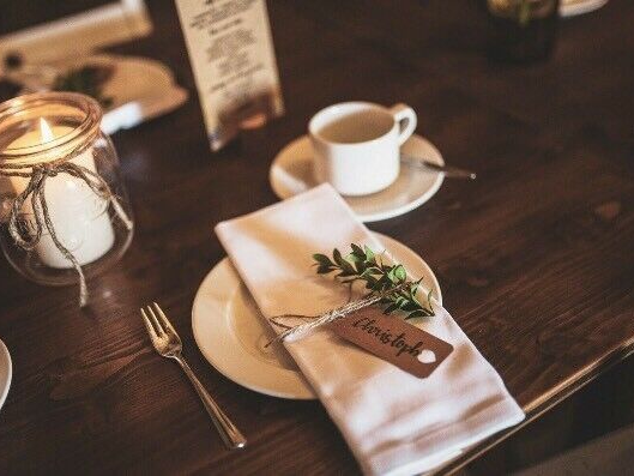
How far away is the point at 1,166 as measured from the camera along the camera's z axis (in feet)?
2.21

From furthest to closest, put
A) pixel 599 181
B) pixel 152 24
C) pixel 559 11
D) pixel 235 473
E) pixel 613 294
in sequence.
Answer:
pixel 152 24
pixel 559 11
pixel 599 181
pixel 613 294
pixel 235 473

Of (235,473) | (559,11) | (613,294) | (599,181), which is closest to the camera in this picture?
(235,473)

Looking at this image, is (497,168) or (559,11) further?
(559,11)

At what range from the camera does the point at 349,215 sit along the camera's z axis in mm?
741

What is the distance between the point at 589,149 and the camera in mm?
858

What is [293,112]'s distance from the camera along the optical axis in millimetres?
1000

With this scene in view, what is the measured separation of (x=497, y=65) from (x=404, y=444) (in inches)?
27.4

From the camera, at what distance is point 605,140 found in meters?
0.87

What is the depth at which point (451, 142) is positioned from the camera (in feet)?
2.96

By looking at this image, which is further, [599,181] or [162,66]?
[162,66]

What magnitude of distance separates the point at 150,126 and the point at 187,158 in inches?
4.3

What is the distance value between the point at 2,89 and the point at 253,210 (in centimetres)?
59

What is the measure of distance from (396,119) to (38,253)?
42 cm

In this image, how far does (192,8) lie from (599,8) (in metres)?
0.69

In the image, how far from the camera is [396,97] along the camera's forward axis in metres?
1.01

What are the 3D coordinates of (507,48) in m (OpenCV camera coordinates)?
(0.28, -0.28, 1.04)

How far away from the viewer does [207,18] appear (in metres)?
0.88

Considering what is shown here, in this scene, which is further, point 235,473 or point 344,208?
point 344,208

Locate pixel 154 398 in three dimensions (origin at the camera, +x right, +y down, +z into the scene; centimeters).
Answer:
(-14, 14, 62)

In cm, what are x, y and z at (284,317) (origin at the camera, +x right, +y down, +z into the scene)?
(-3, 7, 64)

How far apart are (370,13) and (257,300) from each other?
0.76 meters

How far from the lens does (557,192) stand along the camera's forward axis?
0.80 m
